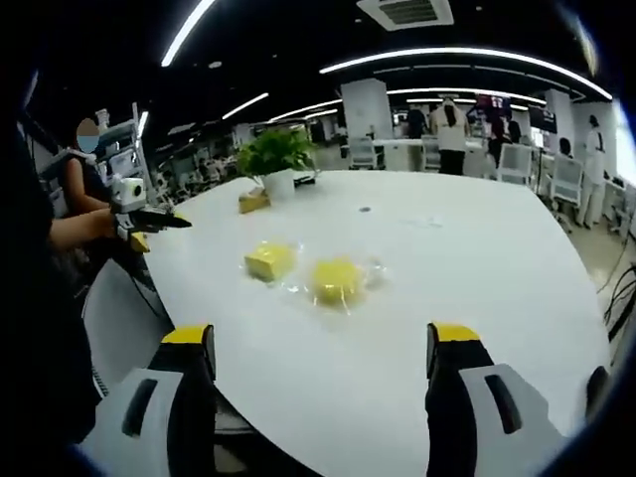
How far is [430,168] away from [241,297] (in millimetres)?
3053

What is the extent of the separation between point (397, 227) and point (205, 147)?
5.756m

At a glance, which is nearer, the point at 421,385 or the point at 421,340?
the point at 421,385

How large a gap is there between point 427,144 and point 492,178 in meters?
1.032

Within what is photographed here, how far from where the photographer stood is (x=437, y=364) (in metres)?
0.065

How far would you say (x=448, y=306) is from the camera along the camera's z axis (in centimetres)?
26.1

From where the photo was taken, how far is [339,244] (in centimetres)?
48.4

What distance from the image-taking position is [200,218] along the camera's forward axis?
95.4 centimetres

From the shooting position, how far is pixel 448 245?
0.392m

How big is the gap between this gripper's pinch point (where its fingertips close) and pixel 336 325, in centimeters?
17.3

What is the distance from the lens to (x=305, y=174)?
1169 millimetres

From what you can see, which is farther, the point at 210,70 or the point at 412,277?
the point at 210,70

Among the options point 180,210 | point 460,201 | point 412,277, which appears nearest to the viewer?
point 412,277

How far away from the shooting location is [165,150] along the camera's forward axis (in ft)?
13.345

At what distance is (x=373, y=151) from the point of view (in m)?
3.119

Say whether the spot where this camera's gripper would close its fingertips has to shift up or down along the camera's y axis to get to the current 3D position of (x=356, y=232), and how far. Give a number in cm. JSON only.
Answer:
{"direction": "up", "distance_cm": 6.2}

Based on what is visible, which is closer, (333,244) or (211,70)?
(333,244)

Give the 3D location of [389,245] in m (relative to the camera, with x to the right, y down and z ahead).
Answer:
(0.153, 0.024, 0.444)

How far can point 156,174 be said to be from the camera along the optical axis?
404.7cm

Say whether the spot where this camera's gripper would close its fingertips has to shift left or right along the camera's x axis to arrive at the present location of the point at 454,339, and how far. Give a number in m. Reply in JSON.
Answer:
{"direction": "right", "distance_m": 0.054}

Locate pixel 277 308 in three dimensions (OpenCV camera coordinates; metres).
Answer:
(-0.070, 0.124, 0.333)

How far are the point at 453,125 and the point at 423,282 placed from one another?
99.82 inches

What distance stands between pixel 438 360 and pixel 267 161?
0.869m

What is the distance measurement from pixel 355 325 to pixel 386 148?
10.225ft

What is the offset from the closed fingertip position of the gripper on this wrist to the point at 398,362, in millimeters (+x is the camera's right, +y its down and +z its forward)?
(85, 100, 80)

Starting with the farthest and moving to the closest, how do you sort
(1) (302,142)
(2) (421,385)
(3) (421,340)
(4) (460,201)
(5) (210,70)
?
(5) (210,70) → (1) (302,142) → (4) (460,201) → (3) (421,340) → (2) (421,385)

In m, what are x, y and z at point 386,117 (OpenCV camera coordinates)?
(1.702, -2.991, 4.583)
